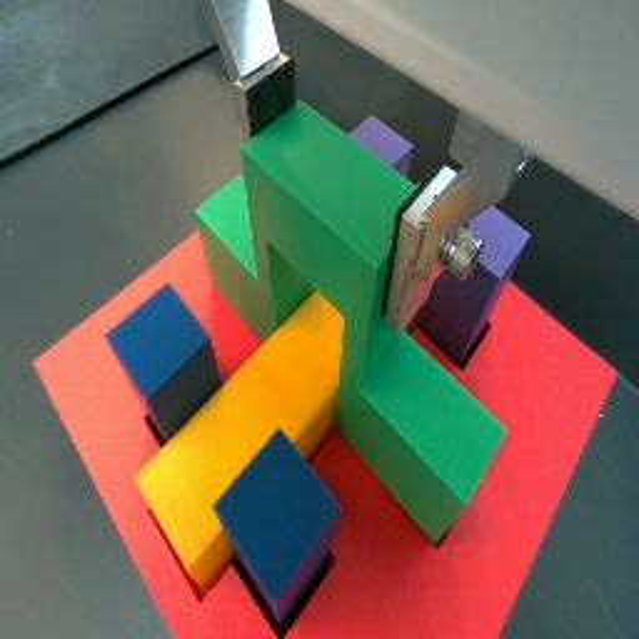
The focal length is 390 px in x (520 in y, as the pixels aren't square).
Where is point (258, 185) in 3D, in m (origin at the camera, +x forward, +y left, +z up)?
(0.146, 0.020, 0.037)

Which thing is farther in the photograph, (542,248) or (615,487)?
(542,248)

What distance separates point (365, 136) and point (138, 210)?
0.216 m

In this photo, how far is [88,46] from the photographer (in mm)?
382

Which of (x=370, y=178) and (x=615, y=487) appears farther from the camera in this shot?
(x=615, y=487)

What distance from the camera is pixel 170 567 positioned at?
167 millimetres

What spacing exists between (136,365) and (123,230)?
210mm

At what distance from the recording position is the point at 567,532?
0.230 meters

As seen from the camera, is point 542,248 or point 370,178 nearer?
point 370,178

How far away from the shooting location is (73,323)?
283mm

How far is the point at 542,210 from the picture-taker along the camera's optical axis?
275 millimetres

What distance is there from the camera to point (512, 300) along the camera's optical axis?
235mm

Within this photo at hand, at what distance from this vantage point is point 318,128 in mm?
147

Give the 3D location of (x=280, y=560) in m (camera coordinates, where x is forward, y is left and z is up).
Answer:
(0.120, 0.010, -0.056)

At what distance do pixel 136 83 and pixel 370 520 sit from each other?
40.1 cm

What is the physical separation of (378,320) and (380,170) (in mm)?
39

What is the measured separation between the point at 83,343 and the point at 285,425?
127 millimetres

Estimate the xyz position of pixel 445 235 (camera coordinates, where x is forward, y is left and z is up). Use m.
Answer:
(0.108, -0.037, 0.017)

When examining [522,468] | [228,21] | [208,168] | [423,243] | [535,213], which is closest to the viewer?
[423,243]

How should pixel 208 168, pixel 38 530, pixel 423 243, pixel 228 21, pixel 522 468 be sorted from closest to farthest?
pixel 423 243, pixel 228 21, pixel 522 468, pixel 38 530, pixel 208 168

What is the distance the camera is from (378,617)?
161mm

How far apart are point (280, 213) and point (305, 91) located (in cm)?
30.3

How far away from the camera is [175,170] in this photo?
0.358 metres
